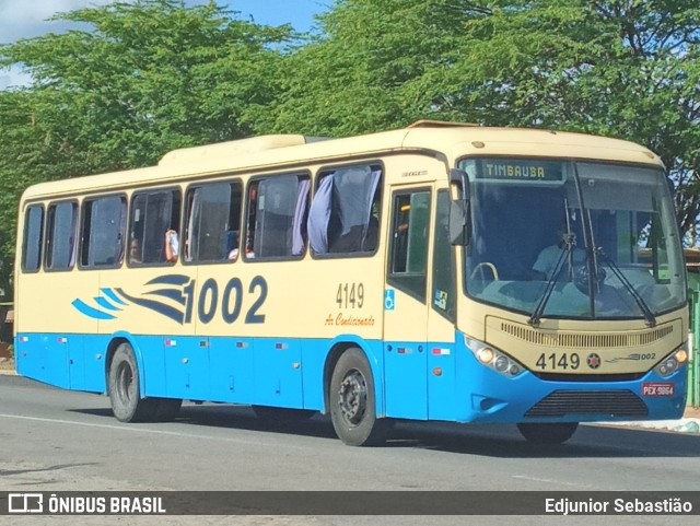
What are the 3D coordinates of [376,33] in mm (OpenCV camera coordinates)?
(591, -5062, 36500)

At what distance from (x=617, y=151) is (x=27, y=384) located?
20.4 m

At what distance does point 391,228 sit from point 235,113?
29459mm

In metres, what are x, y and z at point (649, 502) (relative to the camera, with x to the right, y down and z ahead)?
(2.16, 1.73, 11.95)

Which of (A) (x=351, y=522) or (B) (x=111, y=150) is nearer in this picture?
(A) (x=351, y=522)

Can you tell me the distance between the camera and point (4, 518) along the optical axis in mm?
10891

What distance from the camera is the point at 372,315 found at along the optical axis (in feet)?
54.9

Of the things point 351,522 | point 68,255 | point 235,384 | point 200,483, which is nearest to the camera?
point 351,522

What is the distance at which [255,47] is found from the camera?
50812 millimetres

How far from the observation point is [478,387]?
15.3 meters

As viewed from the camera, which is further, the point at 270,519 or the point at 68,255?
the point at 68,255

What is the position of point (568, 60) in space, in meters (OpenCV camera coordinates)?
(4.36, -4.04, 33.09)

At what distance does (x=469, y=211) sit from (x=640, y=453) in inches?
131

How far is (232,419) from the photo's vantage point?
22.6 metres

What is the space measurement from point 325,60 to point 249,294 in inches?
800

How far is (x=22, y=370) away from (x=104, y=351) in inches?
110

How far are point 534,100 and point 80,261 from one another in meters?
13.8

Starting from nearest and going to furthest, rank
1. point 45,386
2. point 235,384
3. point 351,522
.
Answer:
point 351,522
point 235,384
point 45,386

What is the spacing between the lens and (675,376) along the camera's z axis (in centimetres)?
1609

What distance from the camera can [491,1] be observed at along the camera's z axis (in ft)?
115

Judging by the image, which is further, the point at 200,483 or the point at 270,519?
the point at 200,483

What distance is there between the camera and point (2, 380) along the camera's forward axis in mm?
36375

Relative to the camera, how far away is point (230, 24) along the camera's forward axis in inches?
2037
